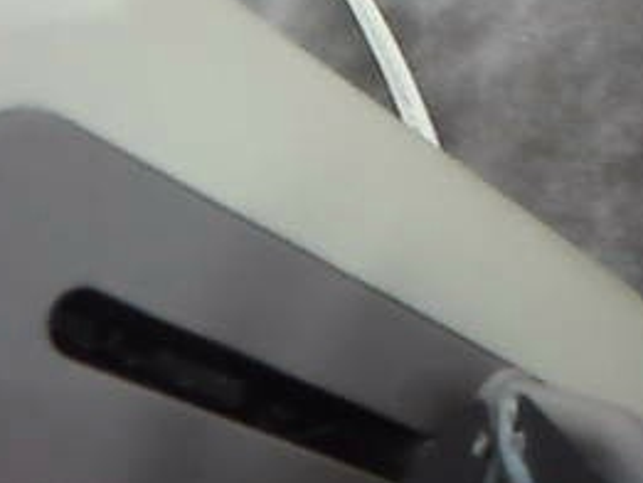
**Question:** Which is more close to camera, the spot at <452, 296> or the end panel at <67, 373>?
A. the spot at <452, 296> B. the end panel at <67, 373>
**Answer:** B

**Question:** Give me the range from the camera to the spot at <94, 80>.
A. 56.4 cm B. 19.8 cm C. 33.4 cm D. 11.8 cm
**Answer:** D

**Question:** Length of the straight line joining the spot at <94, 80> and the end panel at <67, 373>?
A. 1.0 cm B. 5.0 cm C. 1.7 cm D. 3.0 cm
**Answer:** D

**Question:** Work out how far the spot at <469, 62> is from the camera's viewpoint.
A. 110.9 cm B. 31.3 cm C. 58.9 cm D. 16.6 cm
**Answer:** B

